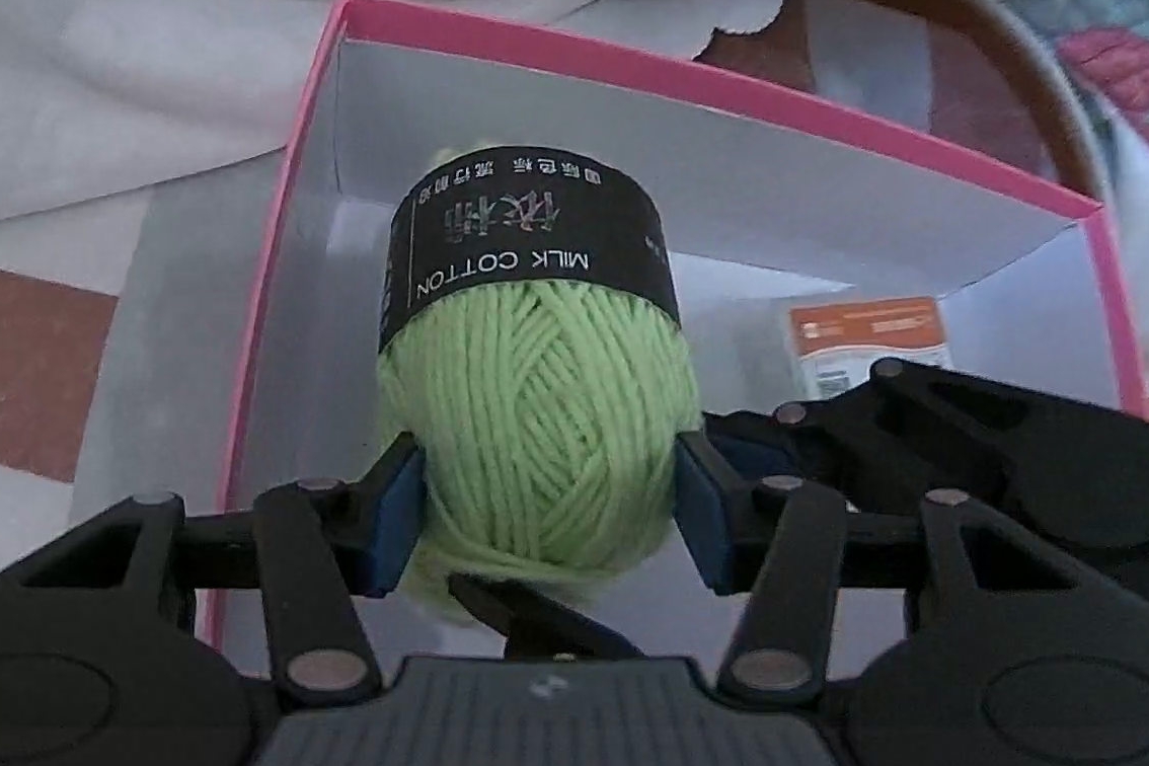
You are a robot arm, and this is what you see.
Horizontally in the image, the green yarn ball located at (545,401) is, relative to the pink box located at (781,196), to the left.
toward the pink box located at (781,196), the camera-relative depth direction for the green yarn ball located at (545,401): farther
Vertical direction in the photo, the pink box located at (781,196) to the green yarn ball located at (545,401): down.
